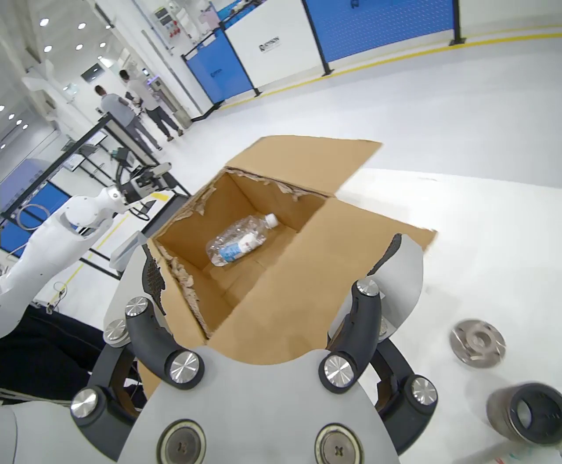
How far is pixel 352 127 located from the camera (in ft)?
5.796

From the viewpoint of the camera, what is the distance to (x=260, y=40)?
294.0 centimetres

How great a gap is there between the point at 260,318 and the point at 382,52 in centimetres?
313.8

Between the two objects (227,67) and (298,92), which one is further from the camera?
(227,67)

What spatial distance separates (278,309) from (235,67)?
4.400m

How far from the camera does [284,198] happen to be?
0.388 metres

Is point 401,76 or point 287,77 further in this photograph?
point 287,77

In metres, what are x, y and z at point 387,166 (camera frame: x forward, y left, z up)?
(1.325, -0.763, 0.400)

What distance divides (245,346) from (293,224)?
280mm

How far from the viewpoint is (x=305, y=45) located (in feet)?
8.694

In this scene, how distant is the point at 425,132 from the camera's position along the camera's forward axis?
1326 mm

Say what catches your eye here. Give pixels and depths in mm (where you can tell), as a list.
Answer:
- dark short cylinder [523,412]
- grey metal flanged disc [478,342]: 225 mm

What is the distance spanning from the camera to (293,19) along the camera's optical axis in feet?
8.102

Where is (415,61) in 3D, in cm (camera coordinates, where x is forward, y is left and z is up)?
(188.7, -144.3, 162.8)

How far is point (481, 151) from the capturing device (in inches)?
41.21

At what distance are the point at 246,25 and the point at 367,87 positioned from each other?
2144 mm

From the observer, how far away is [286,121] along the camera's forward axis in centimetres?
247.7

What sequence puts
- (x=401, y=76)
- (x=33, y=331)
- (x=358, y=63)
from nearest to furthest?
1. (x=33, y=331)
2. (x=401, y=76)
3. (x=358, y=63)
